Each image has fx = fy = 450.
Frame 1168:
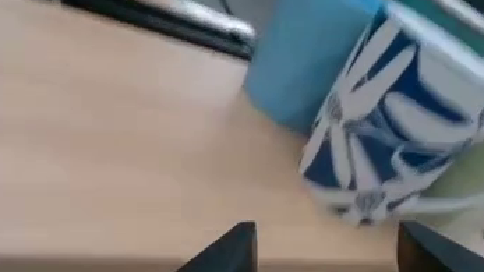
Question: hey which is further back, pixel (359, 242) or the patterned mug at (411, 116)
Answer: Pixel (359, 242)

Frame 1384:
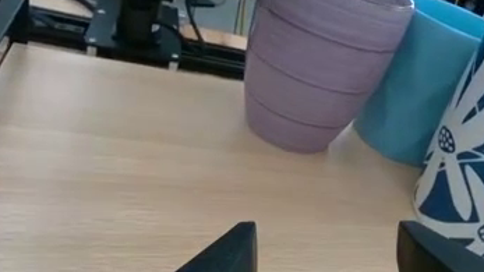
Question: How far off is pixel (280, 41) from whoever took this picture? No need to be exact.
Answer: 24cm

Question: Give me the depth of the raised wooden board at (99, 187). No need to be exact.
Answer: 22cm

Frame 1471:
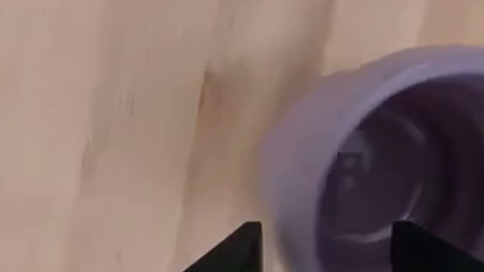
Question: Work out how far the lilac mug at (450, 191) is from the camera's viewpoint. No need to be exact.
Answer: 17cm

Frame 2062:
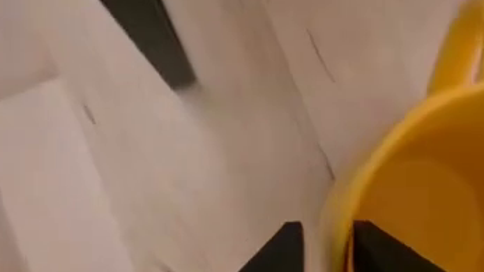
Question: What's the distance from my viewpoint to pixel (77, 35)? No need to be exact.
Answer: 20cm

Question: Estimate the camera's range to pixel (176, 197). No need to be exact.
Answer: 19cm

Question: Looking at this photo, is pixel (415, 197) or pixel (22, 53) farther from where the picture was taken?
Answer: Pixel (22, 53)

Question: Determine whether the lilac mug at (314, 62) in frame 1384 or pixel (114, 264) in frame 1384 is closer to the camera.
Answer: Pixel (114, 264) in frame 1384

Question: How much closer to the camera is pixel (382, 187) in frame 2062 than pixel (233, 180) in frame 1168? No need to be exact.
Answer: 8cm

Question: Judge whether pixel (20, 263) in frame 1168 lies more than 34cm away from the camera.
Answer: Nope

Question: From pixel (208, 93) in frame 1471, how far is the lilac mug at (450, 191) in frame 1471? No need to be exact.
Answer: 11cm

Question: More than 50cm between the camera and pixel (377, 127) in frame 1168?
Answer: Nope

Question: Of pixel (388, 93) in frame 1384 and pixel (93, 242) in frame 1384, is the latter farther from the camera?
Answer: Nope

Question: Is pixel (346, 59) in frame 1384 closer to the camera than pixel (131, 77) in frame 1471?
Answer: Nope

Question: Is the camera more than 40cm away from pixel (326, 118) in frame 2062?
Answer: Nope

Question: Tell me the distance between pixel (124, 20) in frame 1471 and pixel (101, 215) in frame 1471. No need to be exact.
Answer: 8cm

